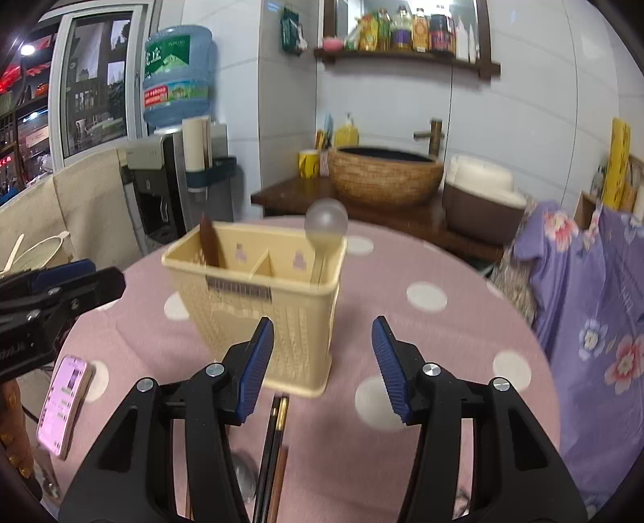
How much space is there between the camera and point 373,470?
0.534 feet

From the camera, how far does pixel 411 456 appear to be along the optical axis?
170 millimetres

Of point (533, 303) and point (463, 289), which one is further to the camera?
point (533, 303)

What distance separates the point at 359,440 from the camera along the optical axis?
0.626 feet

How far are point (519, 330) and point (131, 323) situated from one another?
24.42 inches

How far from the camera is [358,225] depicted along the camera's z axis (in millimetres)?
590

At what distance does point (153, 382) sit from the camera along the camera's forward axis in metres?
0.063

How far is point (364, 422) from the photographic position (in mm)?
208

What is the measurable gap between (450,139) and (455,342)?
34.02 inches

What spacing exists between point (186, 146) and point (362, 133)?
2.351 feet

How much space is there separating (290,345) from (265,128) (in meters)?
0.794

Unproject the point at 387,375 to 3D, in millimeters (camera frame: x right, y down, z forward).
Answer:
(25, 45, 86)

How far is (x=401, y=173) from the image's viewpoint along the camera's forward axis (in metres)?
0.599

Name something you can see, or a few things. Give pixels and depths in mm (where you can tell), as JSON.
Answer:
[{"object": "pink phone", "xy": [65, 406]}, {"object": "cream plastic utensil basket", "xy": [258, 306], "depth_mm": 167}, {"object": "round-bowled spoon", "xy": [326, 219], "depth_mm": 200}, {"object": "floral cloth", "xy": [596, 322]}, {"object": "brown-handled utensil", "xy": [209, 241], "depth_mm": 221}]

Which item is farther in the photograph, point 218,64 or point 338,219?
point 218,64

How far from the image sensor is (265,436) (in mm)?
191

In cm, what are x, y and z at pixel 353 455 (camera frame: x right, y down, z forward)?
(2.9, 18.3, 17.7)

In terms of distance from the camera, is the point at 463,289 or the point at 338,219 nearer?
the point at 338,219
